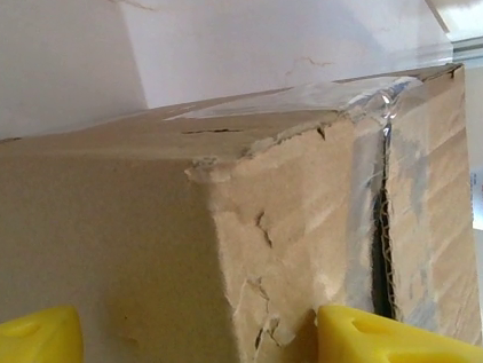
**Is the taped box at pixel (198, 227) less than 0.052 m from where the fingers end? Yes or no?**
yes

